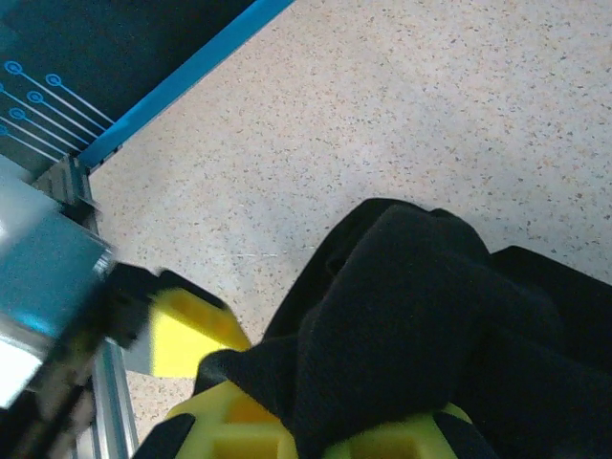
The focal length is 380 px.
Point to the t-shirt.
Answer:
[430, 306]

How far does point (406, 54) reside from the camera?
0.372 m

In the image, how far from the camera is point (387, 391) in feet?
0.231

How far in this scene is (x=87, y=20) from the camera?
18.42 inches

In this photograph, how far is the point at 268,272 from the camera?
349 millimetres

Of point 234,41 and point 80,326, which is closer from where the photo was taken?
point 80,326

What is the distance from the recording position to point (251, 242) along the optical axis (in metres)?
0.370

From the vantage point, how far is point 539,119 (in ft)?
0.961

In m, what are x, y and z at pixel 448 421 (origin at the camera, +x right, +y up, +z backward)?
(0.023, -0.030, -0.060)

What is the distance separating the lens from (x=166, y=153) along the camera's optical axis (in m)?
0.479

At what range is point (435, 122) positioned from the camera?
331 millimetres

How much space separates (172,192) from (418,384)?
424 mm

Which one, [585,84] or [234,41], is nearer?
[585,84]

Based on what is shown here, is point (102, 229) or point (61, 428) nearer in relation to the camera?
point (61, 428)

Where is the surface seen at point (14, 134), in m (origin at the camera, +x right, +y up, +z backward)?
(-0.419, 0.142, -0.531)

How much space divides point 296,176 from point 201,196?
12.0cm

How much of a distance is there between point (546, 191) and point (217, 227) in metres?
0.298

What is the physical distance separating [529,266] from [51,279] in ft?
0.874
